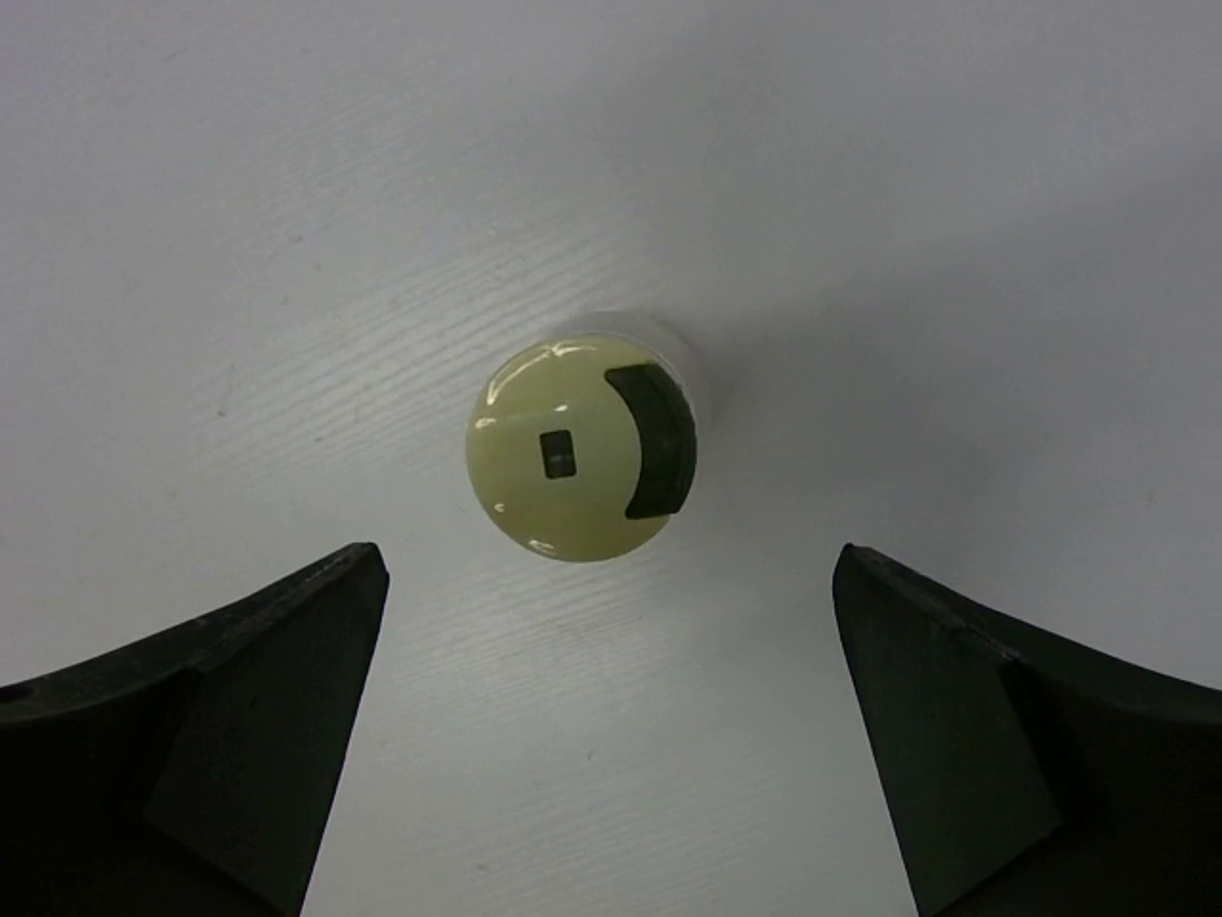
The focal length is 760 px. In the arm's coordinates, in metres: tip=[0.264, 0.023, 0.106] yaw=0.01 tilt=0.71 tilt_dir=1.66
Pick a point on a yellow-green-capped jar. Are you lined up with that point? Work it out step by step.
Yellow-green-capped jar: at (579, 455)
Where the gripper would land if it went straight down: (605, 557)
Error right in the image: about -0.005 m
Error up in the image: about 0.021 m
Image right, in the arm's axes = (cos(yaw), sin(yaw)) = (cos(0.01), sin(0.01)) = (1.000, 0.010)
Image up, in the arm's axes = (-sin(yaw), cos(yaw)) = (-0.010, 1.000)
Move = error right * image right + error up * image up = -0.005 * (1.000, 0.010) + 0.021 * (-0.010, 1.000) = (-0.005, 0.021) m
New position = tip + move = (0.264, 0.023) + (-0.005, 0.021) = (0.259, 0.044) m
Distance to move = sqrt((-0.005)^2 + 0.021^2) = 0.022 m
Lined up (within 0.02 m)? 0.022 >= 0.02, so no
